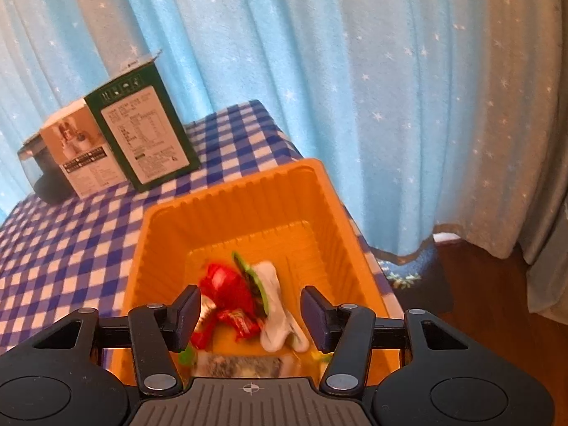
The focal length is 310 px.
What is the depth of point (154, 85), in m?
0.430
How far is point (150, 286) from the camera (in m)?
0.296
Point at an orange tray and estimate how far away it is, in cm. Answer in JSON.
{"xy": [284, 216], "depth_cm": 36.2}
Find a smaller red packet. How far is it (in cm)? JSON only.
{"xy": [245, 326], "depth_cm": 26.3}
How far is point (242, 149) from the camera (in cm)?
53.6
